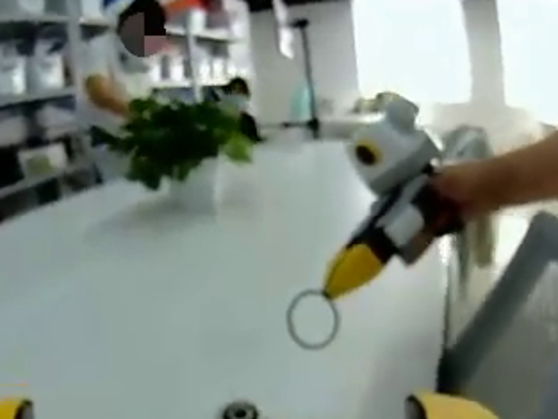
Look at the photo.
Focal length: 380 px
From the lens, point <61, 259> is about 68 centimetres away.
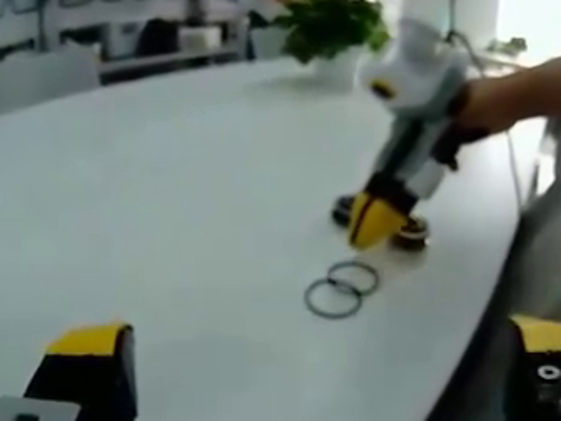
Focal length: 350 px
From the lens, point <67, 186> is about 44 centimetres away.
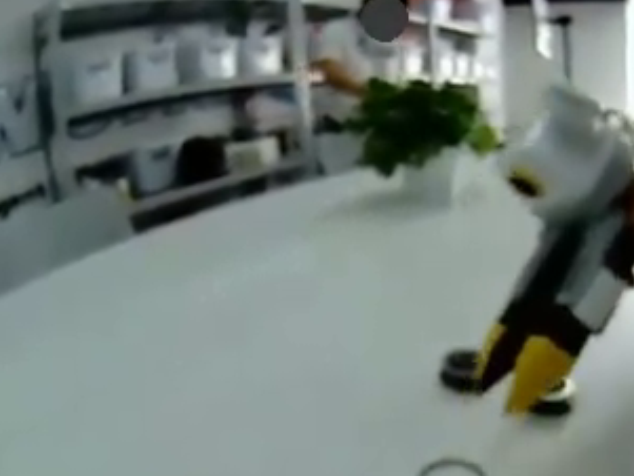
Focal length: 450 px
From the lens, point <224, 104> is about 301 centimetres away.
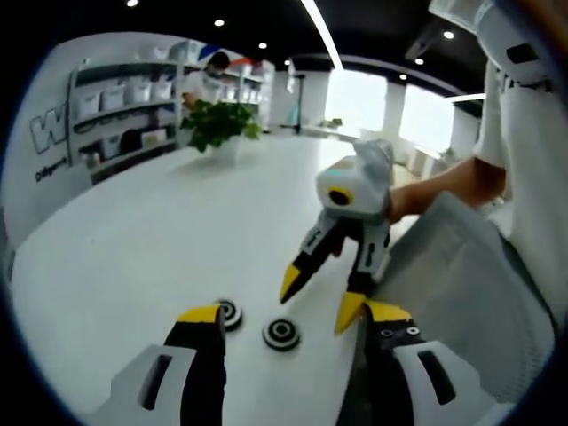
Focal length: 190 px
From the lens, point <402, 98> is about 371 centimetres away.
